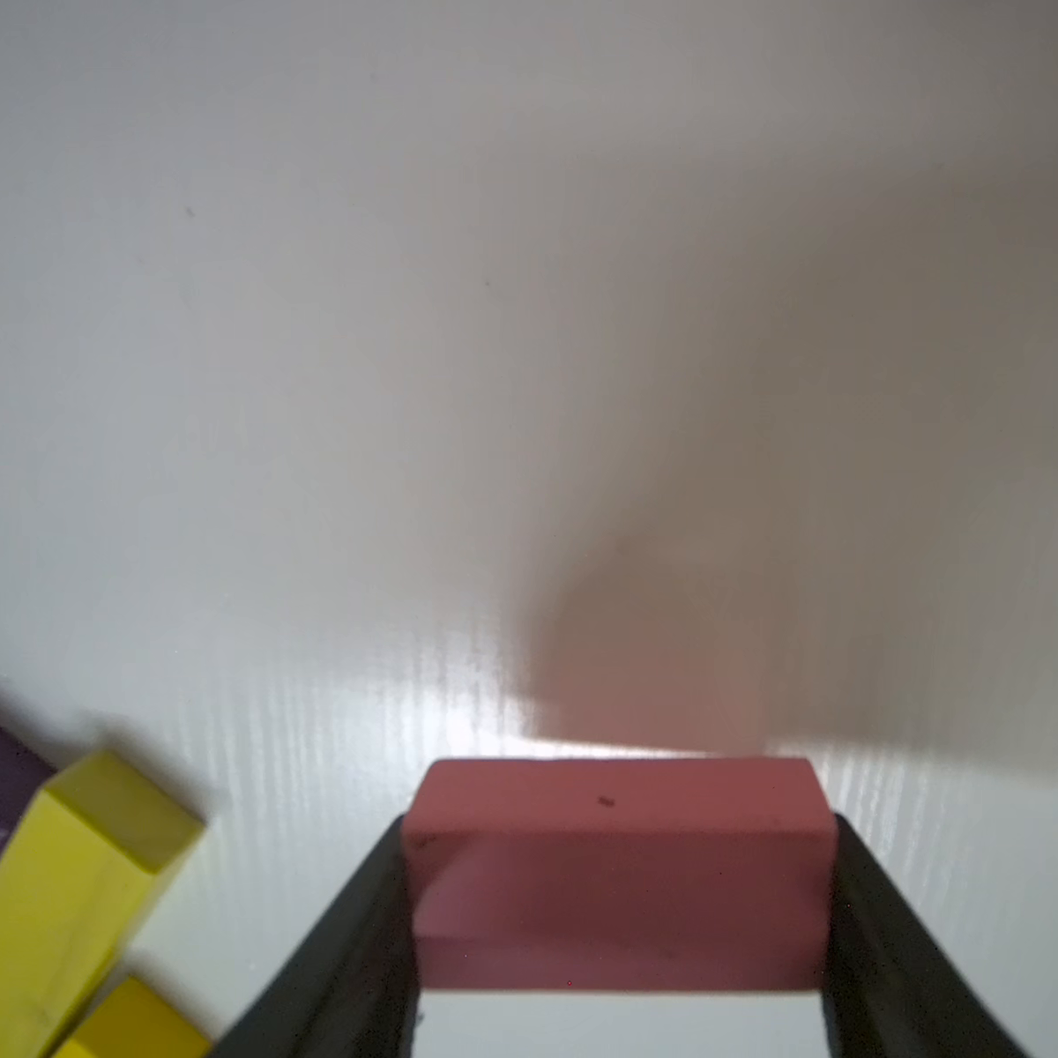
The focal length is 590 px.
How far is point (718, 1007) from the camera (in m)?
0.127
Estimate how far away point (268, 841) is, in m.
0.129
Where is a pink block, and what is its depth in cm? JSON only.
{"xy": [604, 875], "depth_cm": 8.4}
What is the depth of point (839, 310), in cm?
10.1
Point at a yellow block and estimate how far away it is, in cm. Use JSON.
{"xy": [104, 835], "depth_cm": 12.1}
